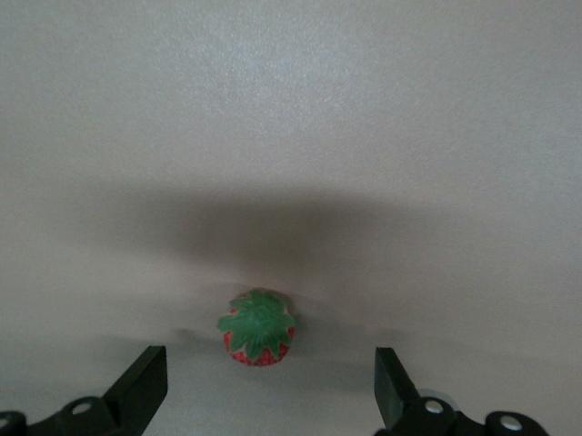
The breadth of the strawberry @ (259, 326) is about 30 millimeters.
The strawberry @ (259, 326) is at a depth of 143 millimeters.
